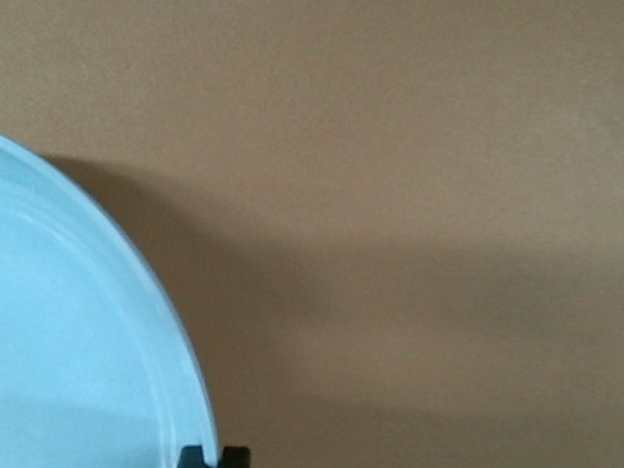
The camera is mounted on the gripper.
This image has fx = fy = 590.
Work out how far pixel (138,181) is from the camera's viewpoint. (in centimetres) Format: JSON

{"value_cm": 21.6}

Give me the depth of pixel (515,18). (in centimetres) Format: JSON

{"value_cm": 22.5}

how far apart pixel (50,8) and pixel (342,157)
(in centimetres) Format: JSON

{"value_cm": 11.8}

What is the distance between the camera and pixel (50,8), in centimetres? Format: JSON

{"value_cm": 20.7}

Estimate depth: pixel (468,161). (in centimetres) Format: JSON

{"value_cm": 22.8}

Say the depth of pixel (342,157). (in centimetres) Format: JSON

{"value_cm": 22.3}

